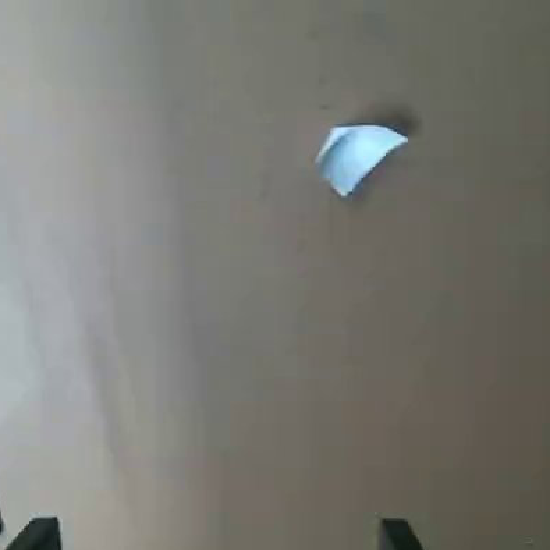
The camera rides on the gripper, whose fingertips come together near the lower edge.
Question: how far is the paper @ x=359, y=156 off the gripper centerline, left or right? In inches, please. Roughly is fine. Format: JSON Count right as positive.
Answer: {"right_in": 4}

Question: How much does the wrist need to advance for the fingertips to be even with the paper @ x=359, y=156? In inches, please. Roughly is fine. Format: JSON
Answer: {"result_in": 12}

